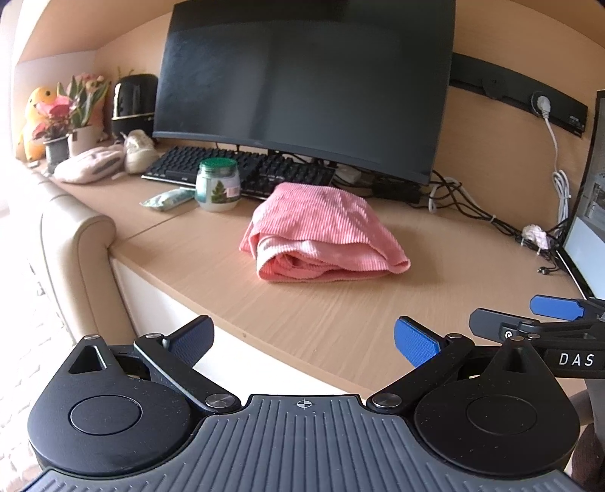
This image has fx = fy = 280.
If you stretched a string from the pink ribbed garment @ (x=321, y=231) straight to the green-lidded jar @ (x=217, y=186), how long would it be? 20.8 centimetres.
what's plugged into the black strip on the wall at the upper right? a white plug with a cable
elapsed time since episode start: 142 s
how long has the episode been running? It has been running for 142 s.
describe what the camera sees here A gripper with blue pads faces a wooden desk holding a folded pink cloth, a green-lidded jar, a black keyboard and a large monitor, with plants and a plush toy at the far left.
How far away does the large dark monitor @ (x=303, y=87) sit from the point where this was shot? 46.7 centimetres.
